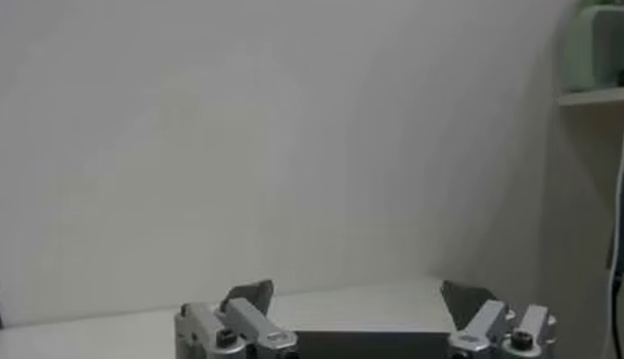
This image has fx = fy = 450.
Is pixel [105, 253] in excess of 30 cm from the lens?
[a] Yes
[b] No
a
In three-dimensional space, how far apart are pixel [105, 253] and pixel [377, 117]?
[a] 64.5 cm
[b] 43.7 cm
b
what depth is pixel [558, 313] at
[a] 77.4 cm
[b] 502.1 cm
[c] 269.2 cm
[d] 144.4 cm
a
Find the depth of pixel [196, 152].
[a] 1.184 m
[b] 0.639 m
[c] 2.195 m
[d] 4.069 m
b
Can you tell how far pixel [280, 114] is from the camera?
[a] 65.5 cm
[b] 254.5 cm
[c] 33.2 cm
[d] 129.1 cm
a
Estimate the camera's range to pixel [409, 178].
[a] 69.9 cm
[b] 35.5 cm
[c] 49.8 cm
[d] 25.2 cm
a
